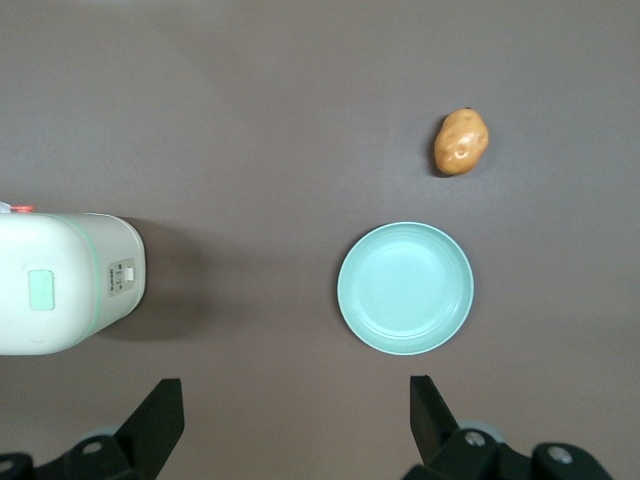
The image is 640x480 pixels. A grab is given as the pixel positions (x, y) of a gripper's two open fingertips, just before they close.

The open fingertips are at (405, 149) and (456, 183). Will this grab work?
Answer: No

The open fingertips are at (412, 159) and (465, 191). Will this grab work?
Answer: No

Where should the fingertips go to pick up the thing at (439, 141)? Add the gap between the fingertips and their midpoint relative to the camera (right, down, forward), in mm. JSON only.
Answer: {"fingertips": [[431, 129], [484, 158]], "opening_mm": 86, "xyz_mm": [189, -137, 543]}

